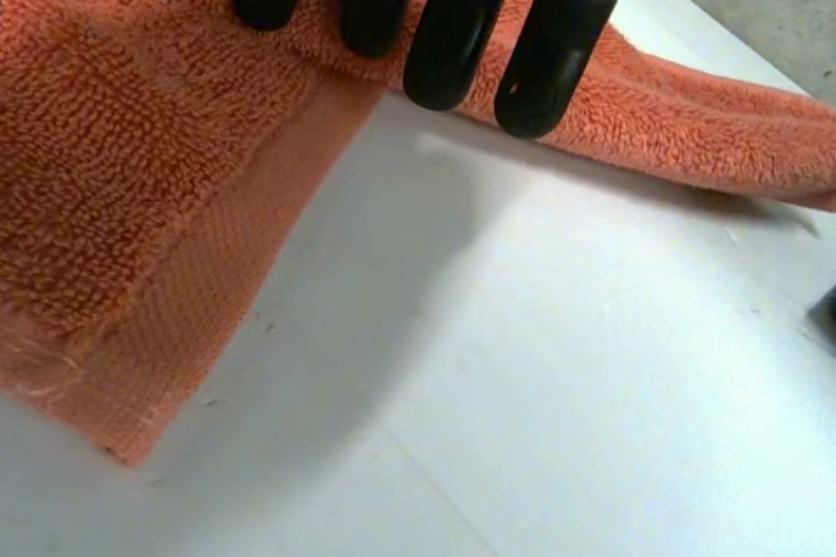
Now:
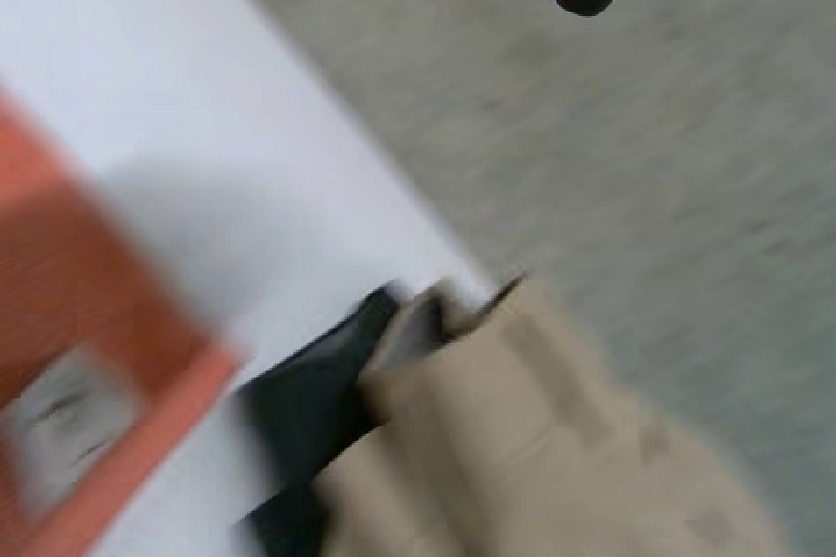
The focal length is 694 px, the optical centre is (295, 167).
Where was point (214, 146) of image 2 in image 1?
[659, 49]
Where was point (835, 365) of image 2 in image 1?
out of view
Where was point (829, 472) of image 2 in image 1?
out of view
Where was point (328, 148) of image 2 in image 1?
[754, 64]
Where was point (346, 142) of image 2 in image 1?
[766, 62]
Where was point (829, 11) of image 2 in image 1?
out of view
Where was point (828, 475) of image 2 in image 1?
out of view
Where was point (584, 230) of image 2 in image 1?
out of view
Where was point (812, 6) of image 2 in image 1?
out of view
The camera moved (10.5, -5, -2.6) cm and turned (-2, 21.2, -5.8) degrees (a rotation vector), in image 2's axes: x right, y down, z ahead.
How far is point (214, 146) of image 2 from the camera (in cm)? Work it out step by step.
Match in image 1: (659, 49)
Lens distortion: small
Corrected for the turn = (659, 49) rotated by (2, -21.2, 5.8) degrees = (385, 60)
Shift in x = 385 − 214 = 171 px
Pixels from centre = 385 − 295 = 90 px
Depth = (focal length × move right − pixels from centre × move ahead) / shift = (694 × 10.5 − 90 × (-2.6)) / 171 = (7287 − (-234)) / 171 = 7521 / 171 = 44.0 cm
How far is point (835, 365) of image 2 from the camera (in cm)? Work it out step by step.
Match in image 1: out of view, so can't triangulate
Estimated depth ≈ 55.8 cm
